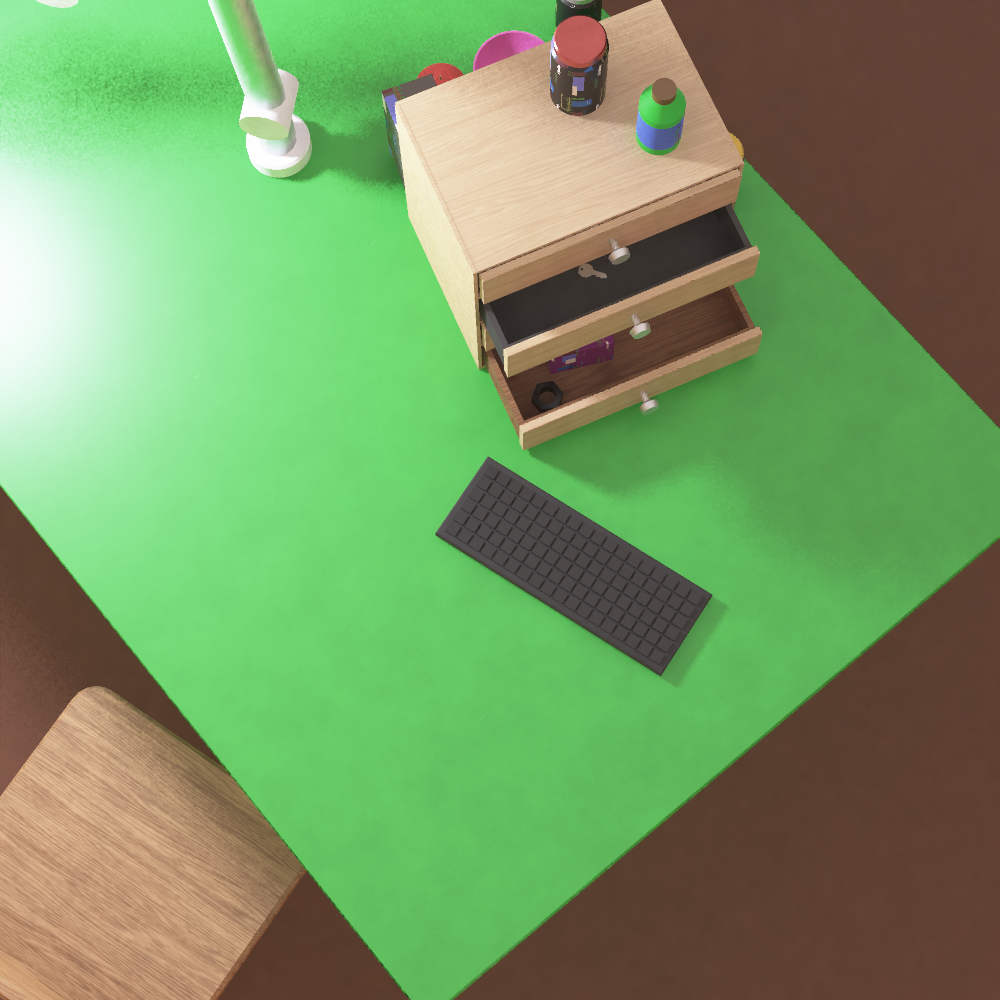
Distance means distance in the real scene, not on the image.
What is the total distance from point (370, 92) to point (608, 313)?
0.604 meters

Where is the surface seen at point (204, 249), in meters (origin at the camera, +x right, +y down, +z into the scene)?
(-0.416, -0.353, 3.054)

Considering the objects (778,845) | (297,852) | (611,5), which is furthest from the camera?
(611,5)

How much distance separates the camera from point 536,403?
2.953m

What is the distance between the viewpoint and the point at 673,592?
9.485 ft

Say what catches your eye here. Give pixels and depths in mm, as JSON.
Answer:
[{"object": "bottle", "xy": [660, 117], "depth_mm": 2622}, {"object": "nut", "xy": [546, 388], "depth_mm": 2967}]

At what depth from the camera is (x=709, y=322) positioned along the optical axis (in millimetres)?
3006

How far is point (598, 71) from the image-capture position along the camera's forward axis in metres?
2.625

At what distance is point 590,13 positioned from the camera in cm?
306.0

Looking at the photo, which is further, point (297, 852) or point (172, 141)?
point (172, 141)

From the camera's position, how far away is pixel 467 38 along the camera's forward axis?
314.3cm

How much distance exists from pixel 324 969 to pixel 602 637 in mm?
1027

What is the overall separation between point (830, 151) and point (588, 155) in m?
1.404

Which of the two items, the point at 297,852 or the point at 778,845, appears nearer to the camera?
the point at 297,852

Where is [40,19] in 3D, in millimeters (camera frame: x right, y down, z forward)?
(-670, -700, 3160)

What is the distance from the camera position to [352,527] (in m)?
2.936

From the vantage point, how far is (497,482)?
115.55 inches

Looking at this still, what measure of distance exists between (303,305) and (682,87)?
634 mm
